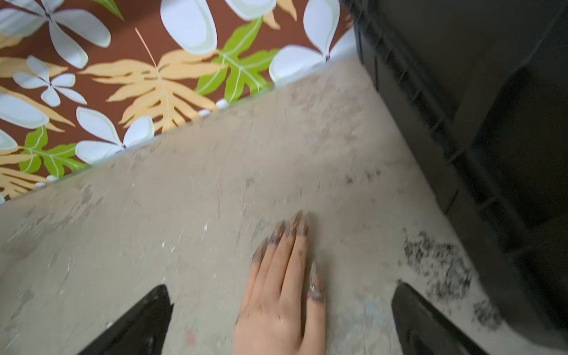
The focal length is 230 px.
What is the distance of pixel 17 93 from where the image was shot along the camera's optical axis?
407 mm

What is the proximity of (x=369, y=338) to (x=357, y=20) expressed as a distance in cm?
31.6

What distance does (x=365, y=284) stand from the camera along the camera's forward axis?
22.9cm

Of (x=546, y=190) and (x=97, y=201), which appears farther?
(x=97, y=201)

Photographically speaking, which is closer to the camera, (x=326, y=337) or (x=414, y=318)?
(x=414, y=318)

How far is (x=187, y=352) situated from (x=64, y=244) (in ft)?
1.129

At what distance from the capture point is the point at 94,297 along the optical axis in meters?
0.331

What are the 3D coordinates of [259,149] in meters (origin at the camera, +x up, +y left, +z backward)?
(0.043, 0.041, -0.365)

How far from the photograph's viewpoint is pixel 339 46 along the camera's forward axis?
1.422ft

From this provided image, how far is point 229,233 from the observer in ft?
1.010

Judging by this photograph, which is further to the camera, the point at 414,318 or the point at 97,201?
the point at 97,201

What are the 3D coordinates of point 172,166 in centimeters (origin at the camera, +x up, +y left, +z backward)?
(1.9, 20.7, -41.8)

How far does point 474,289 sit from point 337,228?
12.5 cm

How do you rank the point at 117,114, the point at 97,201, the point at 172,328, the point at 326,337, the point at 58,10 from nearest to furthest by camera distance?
the point at 326,337, the point at 172,328, the point at 58,10, the point at 97,201, the point at 117,114

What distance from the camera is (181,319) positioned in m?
0.273

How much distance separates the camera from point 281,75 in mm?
459

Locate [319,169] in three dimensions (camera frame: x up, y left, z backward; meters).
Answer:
(0.011, -0.048, -0.310)

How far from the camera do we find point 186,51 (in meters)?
0.397

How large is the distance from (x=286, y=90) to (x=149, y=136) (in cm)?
34.9

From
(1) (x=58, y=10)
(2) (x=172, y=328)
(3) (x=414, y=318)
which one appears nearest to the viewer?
(3) (x=414, y=318)

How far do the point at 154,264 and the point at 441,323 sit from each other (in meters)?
0.350

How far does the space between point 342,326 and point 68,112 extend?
0.605m

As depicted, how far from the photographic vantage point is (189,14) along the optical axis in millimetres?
354
